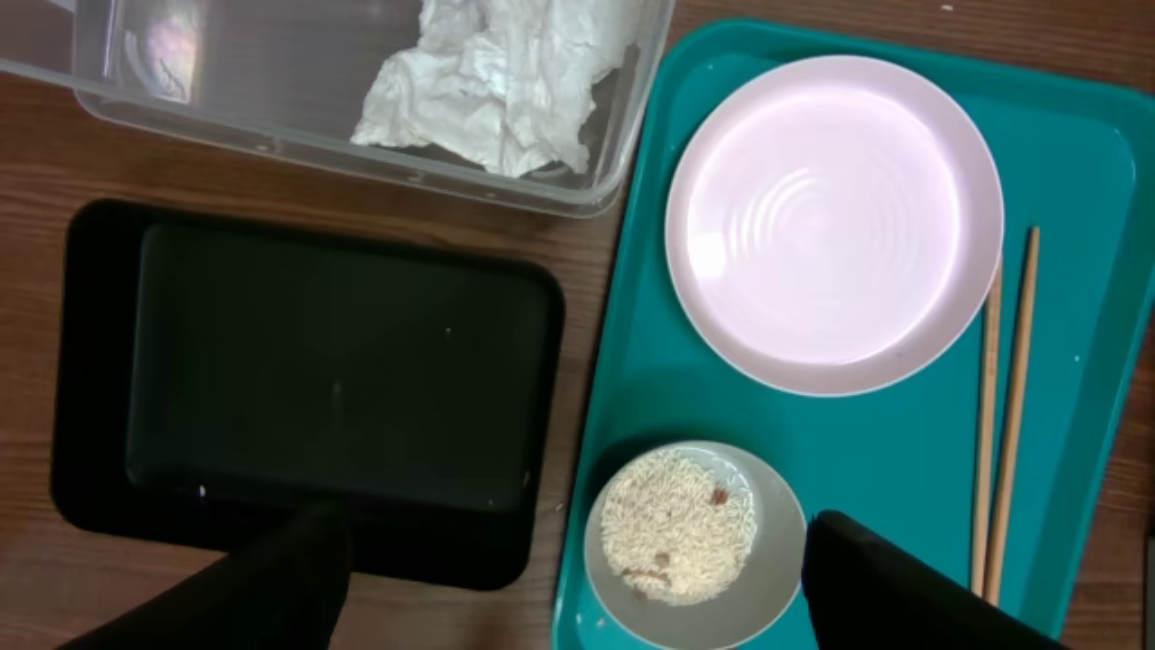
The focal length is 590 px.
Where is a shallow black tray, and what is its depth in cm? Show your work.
Pixel: (302, 367)
Opposite edges: (60, 359), (544, 432)
Size in pixels = sqrt((544 - 60)^2 + (432 - 359)^2) = 489 px
Actual size ≈ 27.1 cm
Distance = focal length * actual size / size in pixels = 590 * 27.1 / 489 = 32.7 cm
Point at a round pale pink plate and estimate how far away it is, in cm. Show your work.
Pixel: (836, 208)
Opposite edges: (834, 56), (834, 394)
Size in pixels = 394 - 56 = 338 px
Actual size ≈ 18.4 cm
Distance = focal length * actual size / size in pixels = 590 * 18.4 / 338 = 32.1 cm
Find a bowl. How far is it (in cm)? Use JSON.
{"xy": [715, 623], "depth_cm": 33.2}
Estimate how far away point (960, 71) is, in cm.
32.1
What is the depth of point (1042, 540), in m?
0.36
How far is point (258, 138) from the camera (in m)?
0.34
